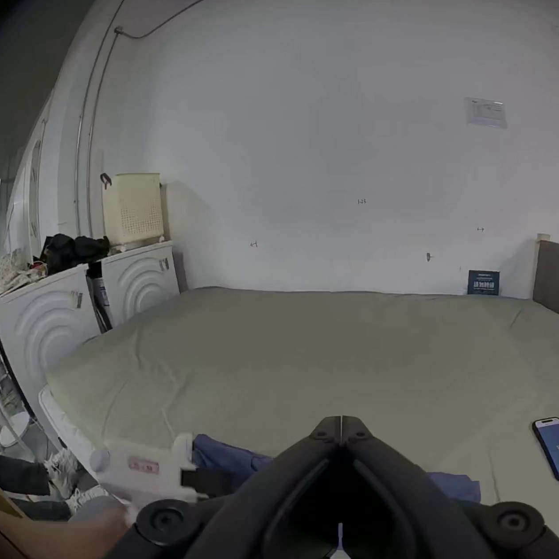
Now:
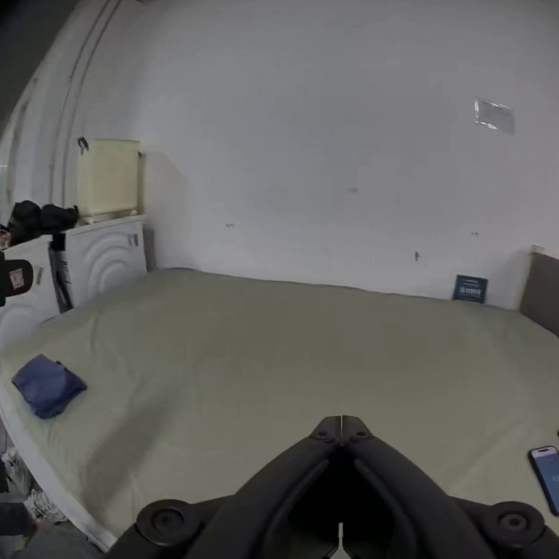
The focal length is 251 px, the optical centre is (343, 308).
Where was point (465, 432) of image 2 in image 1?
[470, 407]
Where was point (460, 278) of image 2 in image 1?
[472, 273]
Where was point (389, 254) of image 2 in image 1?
[402, 257]
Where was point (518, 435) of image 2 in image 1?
[522, 407]
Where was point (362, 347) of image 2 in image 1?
[379, 341]
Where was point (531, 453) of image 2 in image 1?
[535, 424]
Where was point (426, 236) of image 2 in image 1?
[435, 236]
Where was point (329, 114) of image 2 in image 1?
[332, 133]
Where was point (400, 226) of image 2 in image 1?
[409, 230]
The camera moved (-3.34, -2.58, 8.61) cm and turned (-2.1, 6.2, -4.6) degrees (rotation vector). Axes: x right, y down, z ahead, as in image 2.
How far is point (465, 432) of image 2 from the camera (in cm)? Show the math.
Same point in image 1: (470, 407)
Lens distortion: too large to triangulate
Depth ≈ 39.8 cm
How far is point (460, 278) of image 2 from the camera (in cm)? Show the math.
Same point in image 1: (472, 273)
Lens distortion: too large to triangulate
Depth ≈ 116.3 cm
